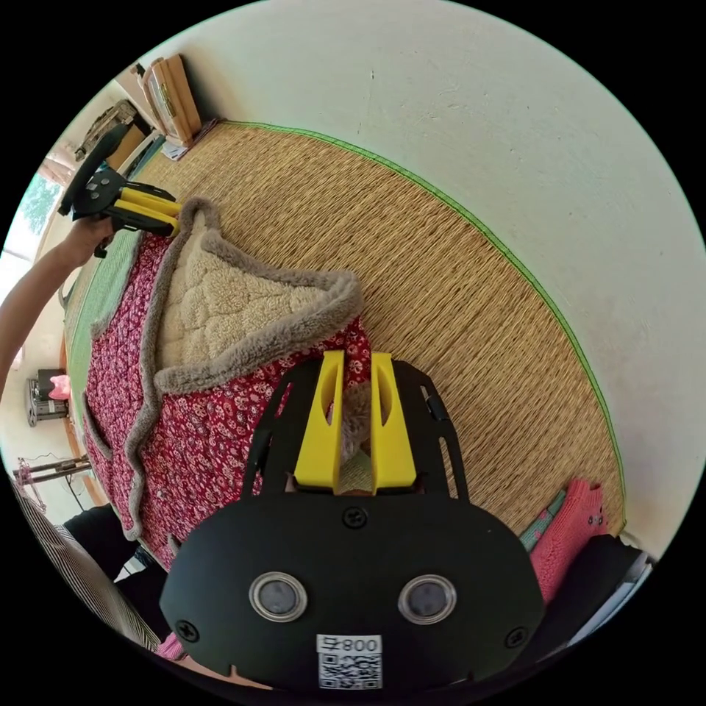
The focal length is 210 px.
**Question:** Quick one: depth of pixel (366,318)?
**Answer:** About 140 mm

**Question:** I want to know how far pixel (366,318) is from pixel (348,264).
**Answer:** About 44 mm

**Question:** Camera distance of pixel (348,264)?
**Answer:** About 144 mm

